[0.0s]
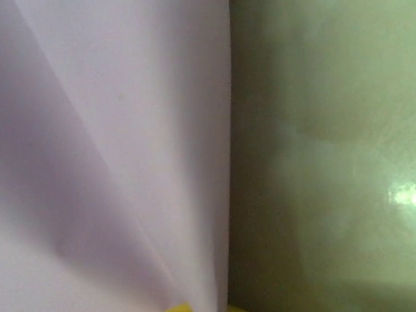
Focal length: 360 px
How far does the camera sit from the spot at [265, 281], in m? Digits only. 0.083
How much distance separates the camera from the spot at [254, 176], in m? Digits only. 0.083
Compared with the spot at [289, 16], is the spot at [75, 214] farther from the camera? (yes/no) Yes.
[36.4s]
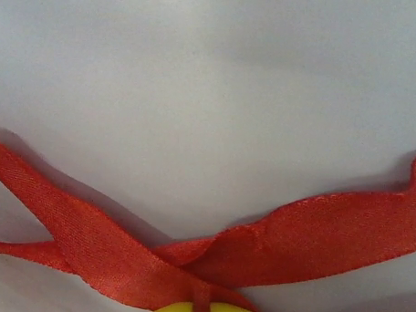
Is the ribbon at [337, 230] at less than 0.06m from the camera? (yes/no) No.
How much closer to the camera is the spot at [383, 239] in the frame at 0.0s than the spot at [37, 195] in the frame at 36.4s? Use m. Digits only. 0.032
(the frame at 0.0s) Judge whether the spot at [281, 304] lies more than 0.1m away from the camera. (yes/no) No.
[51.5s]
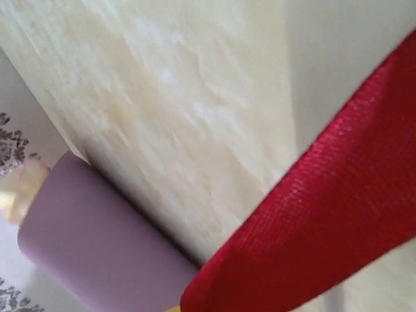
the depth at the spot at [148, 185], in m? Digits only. 0.264
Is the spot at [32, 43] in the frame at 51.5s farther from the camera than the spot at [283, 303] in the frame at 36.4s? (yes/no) Yes.
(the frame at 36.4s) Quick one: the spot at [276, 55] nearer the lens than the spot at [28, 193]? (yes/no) Yes.
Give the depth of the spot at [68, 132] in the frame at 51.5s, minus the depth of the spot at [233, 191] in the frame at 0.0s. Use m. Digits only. 0.288
